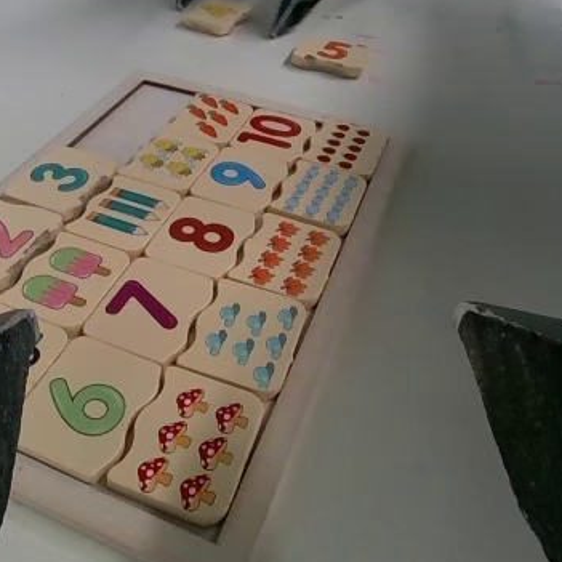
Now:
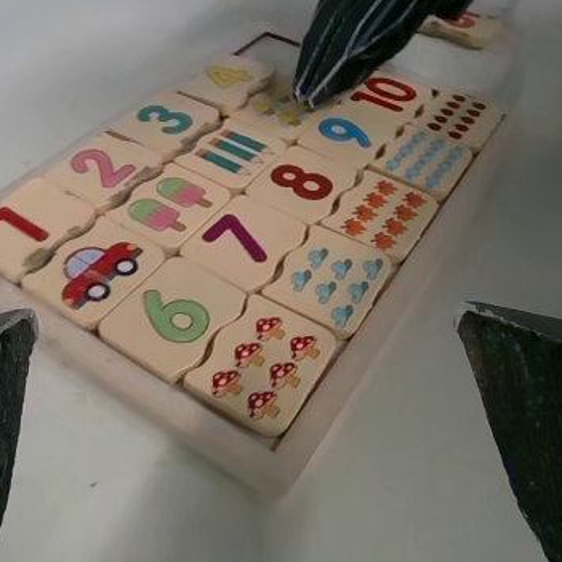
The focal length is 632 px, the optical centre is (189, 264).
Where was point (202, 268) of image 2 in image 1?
[110, 344]
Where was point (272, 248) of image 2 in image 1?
[182, 311]
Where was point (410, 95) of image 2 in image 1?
[295, 129]
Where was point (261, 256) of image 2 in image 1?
[171, 322]
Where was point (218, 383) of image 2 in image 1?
[145, 475]
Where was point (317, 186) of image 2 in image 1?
[219, 237]
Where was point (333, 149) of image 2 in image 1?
[229, 195]
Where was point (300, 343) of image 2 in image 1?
[226, 413]
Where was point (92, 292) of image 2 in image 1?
out of view
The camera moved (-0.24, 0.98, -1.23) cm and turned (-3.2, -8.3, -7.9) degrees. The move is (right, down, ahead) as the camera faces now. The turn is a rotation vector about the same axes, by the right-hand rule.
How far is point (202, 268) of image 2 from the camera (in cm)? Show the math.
Same point in image 1: (110, 344)
Lens distortion: small
Without the rotation = (110, 344) rotated by (3.2, 8.3, 7.9) degrees = (194, 303)
Disparity in y = 303 − 268 = 35 px
Pixels from centre = 303 − 264 = 39 px
Depth = (focal length × move down − pixels from centre × move ahead) / disparity = (632 × 0.98 − 39 × (-1.23)) / 35 = (619.36 − (-47.97)) / 35 = 667.33 / 35 = 19.1 cm
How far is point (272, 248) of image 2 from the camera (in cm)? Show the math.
Same point in image 1: (182, 311)
Lens distortion: small
Without the rotation = (182, 311) rotated by (3.2, 8.3, 7.9) degrees = (270, 281)
Disparity in y = 281 − 248 = 33 px
Pixels from centre = 281 − 264 = 17 px
Depth = (focal length × move down − pixels from centre × move ahead) / disparity = (632 × 0.98 − 17 × (-1.23)) / 33 = (619.36 − (-20.91)) / 33 = 640.27 / 33 = 19.4 cm
